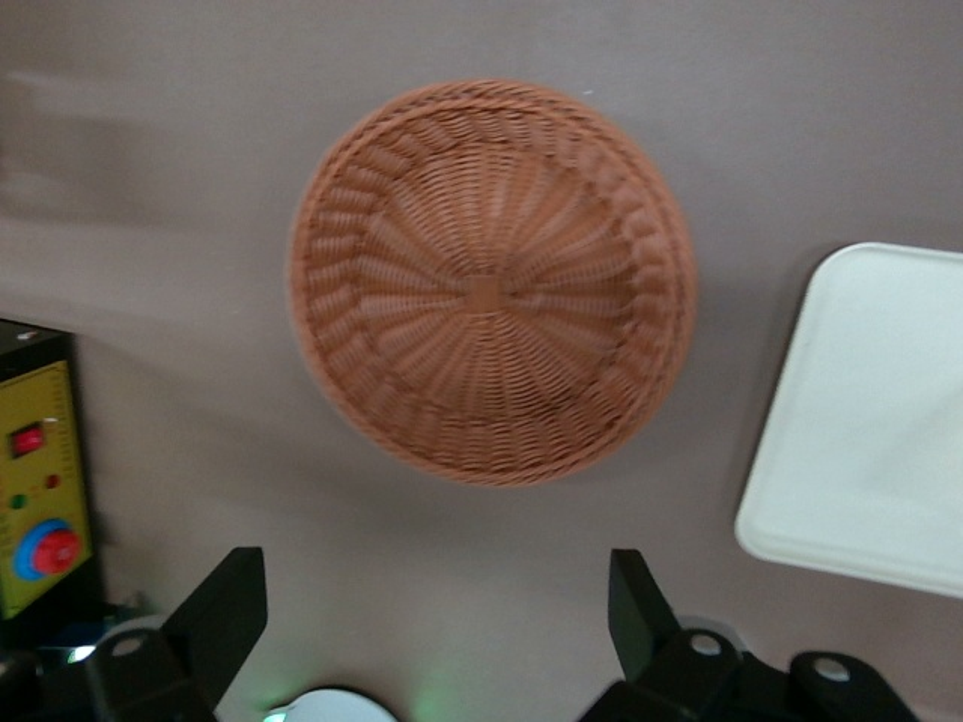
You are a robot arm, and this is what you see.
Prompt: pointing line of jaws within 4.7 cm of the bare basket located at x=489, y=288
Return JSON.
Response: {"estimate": false}

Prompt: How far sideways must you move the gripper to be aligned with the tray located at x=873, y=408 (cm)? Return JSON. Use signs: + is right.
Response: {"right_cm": 30.9}

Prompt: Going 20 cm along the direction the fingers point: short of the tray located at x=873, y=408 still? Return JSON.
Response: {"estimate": true}

